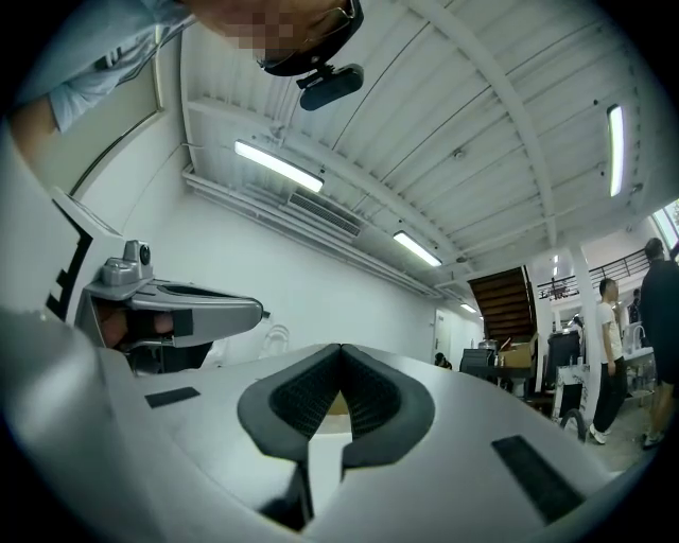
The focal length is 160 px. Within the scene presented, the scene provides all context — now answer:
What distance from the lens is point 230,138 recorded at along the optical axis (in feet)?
5.236

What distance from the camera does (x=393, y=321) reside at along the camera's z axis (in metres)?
3.561

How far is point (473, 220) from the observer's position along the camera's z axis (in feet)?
6.576

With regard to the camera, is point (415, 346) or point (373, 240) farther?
point (415, 346)

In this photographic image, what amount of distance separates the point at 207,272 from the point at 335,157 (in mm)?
2533

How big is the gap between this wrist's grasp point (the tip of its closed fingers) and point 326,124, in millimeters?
2050

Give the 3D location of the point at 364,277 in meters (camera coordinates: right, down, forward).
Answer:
(0.532, 0.242, 3.541)

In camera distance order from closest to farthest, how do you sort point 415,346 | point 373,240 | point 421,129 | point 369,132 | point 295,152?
point 421,129 → point 369,132 → point 295,152 → point 373,240 → point 415,346

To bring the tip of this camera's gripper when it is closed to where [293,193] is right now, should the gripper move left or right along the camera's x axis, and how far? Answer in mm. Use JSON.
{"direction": "left", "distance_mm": 701}

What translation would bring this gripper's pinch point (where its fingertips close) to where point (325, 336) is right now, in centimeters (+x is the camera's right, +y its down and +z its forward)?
(-26.9, 121.3, 264.1)

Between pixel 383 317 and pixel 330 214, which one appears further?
pixel 383 317

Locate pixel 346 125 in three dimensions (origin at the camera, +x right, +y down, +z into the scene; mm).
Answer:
(62, -1489, 1378)

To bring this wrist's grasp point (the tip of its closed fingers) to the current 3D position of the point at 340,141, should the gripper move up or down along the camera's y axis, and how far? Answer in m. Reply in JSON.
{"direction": "up", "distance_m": 1.463}

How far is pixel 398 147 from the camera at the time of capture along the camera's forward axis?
1470 millimetres

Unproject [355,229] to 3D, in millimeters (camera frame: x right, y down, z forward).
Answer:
(260, -622, 2662)

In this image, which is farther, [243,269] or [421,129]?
[243,269]

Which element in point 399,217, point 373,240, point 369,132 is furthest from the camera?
point 373,240

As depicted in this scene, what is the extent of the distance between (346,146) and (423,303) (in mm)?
4319

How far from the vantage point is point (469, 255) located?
2.791 metres

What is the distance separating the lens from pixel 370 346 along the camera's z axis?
310.1cm

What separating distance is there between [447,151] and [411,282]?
2.896 meters

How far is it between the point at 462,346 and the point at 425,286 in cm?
351.7

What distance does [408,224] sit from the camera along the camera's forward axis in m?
2.500

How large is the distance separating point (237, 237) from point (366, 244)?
99.37 inches

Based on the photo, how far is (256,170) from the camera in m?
2.104

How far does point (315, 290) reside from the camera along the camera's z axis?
9.629 feet

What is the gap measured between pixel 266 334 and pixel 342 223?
6.891 ft
